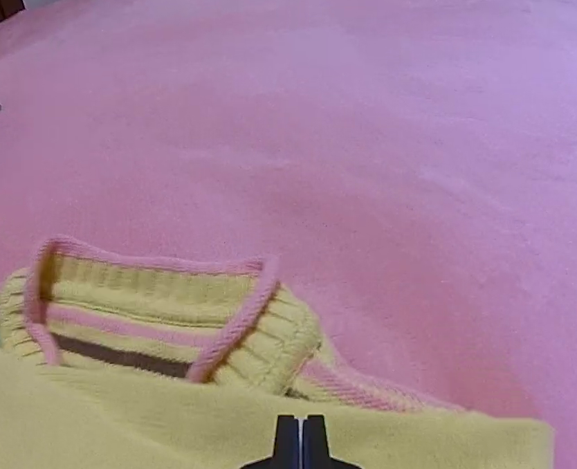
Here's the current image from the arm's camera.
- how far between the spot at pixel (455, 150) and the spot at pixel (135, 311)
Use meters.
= 0.207
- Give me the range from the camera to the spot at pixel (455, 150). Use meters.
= 0.252
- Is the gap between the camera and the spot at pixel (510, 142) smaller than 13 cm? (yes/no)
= No.
